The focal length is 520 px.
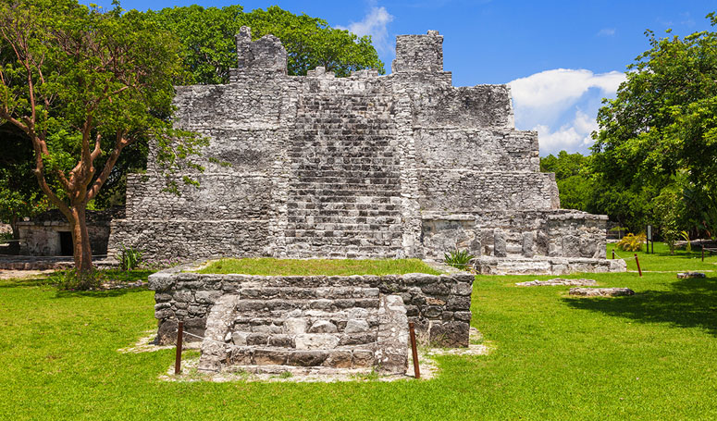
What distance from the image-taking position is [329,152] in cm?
1523

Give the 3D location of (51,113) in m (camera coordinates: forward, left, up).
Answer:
(16.20, 9.54, 3.02)

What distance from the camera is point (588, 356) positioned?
6434 mm

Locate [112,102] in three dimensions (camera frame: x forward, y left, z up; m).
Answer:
(11.98, 5.65, 2.49)

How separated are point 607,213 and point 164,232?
97.4 feet

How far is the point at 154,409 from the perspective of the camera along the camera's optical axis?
15.6ft

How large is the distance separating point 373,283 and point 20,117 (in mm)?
10382

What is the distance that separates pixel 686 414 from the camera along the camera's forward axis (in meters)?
4.56

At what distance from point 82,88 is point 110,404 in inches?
373

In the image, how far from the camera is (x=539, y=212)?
51.4ft

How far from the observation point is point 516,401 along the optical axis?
16.2 ft

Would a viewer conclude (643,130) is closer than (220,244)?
Yes

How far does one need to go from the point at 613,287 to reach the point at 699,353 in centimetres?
581

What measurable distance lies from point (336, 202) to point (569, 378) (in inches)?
343

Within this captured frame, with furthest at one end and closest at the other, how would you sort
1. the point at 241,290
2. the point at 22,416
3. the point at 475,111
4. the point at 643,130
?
the point at 475,111, the point at 643,130, the point at 241,290, the point at 22,416

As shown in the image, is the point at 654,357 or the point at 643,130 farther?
the point at 643,130

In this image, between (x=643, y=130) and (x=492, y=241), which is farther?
(x=492, y=241)

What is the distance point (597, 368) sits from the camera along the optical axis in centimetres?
595

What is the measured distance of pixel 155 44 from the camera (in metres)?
13.0

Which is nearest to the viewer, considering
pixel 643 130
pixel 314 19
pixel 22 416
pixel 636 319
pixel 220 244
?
pixel 22 416

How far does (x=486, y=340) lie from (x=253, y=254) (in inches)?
363

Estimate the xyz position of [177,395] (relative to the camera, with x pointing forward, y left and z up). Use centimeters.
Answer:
(512, 178, -181)

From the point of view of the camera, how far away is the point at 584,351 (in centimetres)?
671
